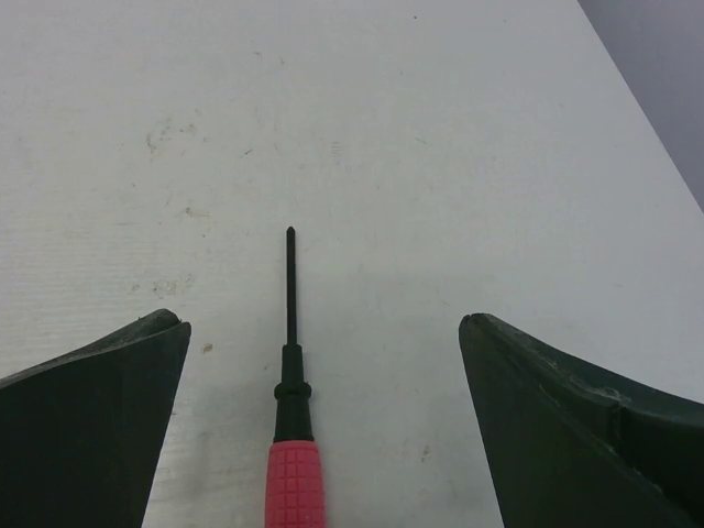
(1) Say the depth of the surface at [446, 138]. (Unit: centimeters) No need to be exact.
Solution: ~30 centimeters
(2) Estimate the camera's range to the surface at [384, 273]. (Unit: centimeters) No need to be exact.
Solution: ~24 centimeters
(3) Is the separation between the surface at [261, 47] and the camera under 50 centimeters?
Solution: Yes
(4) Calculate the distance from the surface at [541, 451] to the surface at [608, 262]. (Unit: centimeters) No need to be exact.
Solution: ~21 centimeters
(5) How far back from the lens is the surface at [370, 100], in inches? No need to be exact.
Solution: ~12 inches
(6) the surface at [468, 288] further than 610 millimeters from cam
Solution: No
